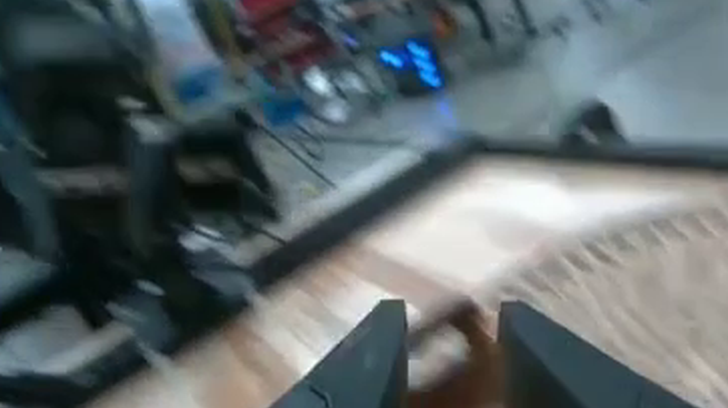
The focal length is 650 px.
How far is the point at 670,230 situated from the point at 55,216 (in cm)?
39.7

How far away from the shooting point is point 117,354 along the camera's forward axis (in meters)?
0.64

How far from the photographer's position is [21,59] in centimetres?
38.5

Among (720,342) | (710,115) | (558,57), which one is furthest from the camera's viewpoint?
(558,57)

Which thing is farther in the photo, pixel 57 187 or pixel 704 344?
pixel 57 187

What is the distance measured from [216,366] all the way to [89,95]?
279 mm

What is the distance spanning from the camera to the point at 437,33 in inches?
191.59

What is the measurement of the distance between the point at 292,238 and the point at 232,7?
4589 millimetres

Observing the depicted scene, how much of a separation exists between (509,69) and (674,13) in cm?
108.7

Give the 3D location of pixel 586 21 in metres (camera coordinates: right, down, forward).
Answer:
(1.604, -1.317, 4.644)

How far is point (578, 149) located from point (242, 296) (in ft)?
1.17

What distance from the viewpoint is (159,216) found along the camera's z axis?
38.8cm

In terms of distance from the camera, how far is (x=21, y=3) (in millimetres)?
401

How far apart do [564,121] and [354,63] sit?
176.33 inches

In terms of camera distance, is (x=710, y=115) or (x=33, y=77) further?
(x=710, y=115)

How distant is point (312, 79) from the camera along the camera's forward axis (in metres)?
5.08

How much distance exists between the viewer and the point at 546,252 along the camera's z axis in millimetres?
491

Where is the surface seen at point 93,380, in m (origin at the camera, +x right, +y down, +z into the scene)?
(-0.252, 0.166, 0.616)

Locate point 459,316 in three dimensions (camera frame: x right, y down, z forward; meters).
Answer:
(0.051, 0.060, 0.343)

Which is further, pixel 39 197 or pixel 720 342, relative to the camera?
pixel 39 197

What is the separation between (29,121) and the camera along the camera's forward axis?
0.39 metres

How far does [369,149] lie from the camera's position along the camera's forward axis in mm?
4016

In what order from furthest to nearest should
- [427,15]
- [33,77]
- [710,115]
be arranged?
[427,15] > [710,115] > [33,77]
